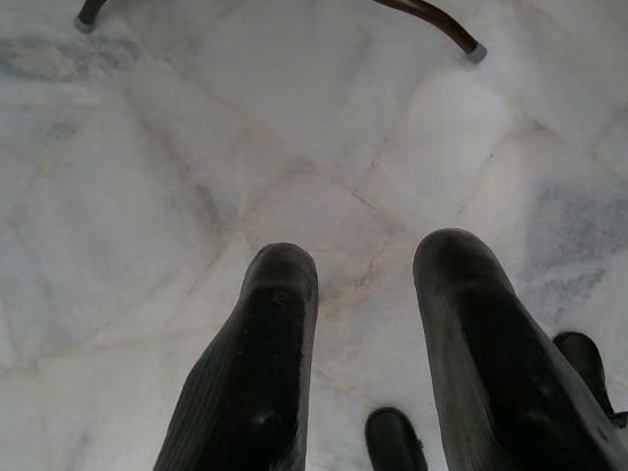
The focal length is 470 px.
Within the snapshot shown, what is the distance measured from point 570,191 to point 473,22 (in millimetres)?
305

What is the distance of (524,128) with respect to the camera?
688mm

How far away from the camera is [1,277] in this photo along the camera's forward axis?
2.383ft

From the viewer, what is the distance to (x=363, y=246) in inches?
26.86

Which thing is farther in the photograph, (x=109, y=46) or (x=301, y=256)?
(x=109, y=46)

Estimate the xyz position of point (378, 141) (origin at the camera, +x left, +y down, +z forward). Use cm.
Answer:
(-9.9, -14.1, 70.4)

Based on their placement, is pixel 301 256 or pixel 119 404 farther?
pixel 119 404

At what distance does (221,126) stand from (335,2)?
0.272 metres

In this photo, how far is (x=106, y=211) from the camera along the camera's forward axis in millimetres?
725

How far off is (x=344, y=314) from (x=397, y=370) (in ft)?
0.354

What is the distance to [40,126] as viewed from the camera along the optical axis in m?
0.759

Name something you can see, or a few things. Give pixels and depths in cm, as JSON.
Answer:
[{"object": "floor", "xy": [139, 196], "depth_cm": 72.4}]

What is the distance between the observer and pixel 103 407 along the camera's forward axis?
2.249 ft

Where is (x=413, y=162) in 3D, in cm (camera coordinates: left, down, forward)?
(-15.0, -10.9, 69.5)

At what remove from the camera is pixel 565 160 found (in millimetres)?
674

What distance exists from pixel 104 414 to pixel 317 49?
63.8cm

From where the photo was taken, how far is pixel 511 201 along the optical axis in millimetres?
672

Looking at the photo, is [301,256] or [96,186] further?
[96,186]
